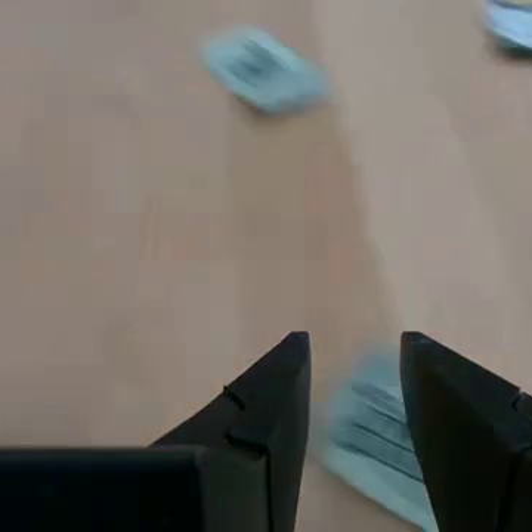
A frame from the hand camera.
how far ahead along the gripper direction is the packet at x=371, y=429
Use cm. 1.2
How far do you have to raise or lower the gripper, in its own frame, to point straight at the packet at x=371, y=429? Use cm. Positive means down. 3.1
